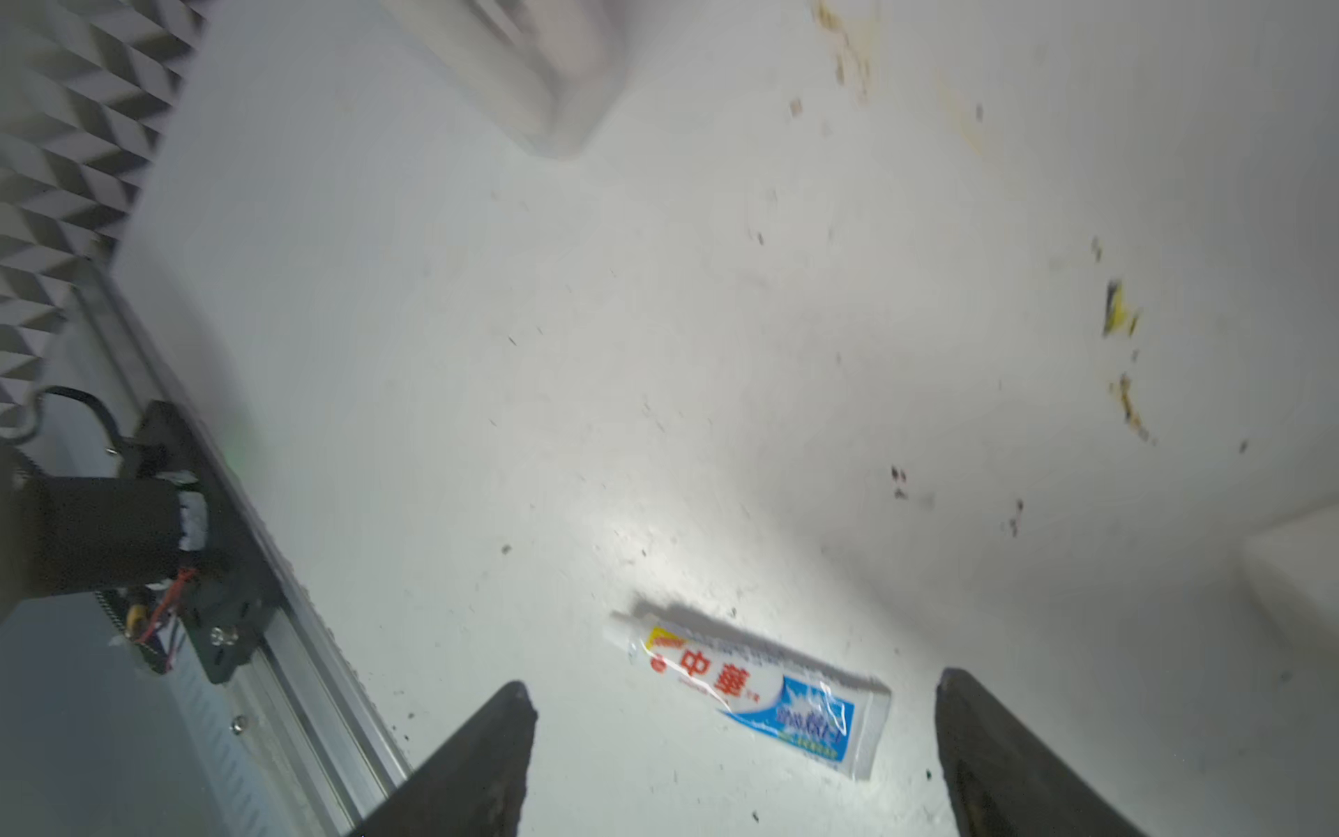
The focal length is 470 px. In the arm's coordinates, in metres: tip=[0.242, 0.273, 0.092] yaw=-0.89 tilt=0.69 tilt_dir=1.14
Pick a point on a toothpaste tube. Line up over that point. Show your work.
Toothpaste tube: at (820, 710)
Going straight down, the gripper lands at: (783, 620)
Error right in the picture: about 0.013 m
Error up in the picture: about -0.025 m
Picture right, in the arm's axes = (cos(yaw), sin(yaw)) = (cos(-0.89), sin(-0.89)) = (0.629, -0.777)
Picture up, in the arm's axes = (-sin(yaw), cos(yaw)) = (0.777, 0.629)
Move = error right * picture right + error up * picture up = 0.013 * (0.629, -0.777) + (-0.025) * (0.777, 0.629) = (-0.011, -0.026) m
New position = tip + move = (0.242, 0.273) + (-0.011, -0.026) = (0.231, 0.247) m
Distance to move = sqrt((-0.011)^2 + (-0.026)^2) = 0.028 m
Lined up before the move (within 0.02 m)? 0.028 >= 0.02, so no
